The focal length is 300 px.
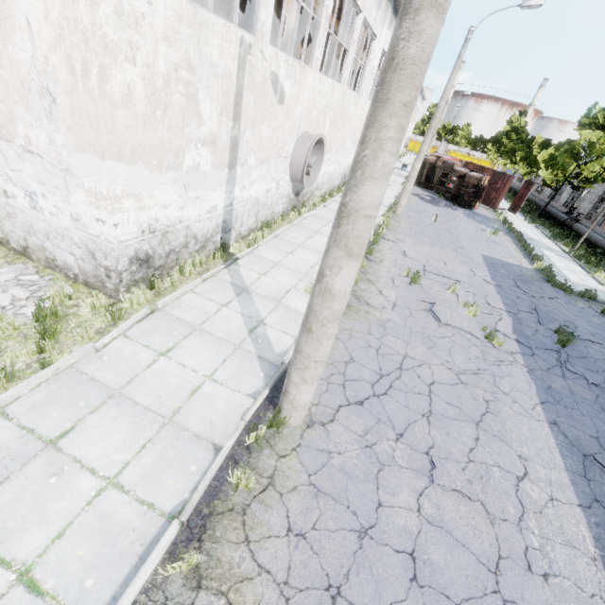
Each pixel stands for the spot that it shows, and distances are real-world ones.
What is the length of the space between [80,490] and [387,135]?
519cm

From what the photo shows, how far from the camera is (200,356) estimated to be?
19.1ft

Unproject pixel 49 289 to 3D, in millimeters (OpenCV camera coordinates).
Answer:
(-4931, -249, 5898)

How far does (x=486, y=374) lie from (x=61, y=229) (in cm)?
1000

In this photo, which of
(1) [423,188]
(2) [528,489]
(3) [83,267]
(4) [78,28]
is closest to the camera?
(4) [78,28]

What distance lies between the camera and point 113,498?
367 centimetres

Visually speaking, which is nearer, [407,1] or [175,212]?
[407,1]

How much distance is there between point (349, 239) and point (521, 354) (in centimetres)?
806

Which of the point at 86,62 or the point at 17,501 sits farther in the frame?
the point at 86,62

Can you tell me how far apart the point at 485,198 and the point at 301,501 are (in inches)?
1350

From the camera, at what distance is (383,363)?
6.86 meters

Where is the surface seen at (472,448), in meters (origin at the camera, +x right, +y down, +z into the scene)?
(3.08, 2.65, 5.48)

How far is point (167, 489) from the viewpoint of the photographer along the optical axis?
388 centimetres

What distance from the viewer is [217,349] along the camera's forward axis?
6.07m

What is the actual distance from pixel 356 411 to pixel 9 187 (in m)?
8.22

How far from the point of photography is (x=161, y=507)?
371 centimetres

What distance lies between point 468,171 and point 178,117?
87.5ft

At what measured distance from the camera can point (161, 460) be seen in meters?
4.14

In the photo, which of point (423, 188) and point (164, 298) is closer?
point (164, 298)

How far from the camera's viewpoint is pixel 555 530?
4.58 metres

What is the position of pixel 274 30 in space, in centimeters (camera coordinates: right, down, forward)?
(-307, -2996, 3334)

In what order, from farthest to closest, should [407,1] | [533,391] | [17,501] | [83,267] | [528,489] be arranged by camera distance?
1. [533,391]
2. [83,267]
3. [528,489]
4. [17,501]
5. [407,1]

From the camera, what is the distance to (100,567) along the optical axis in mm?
3160
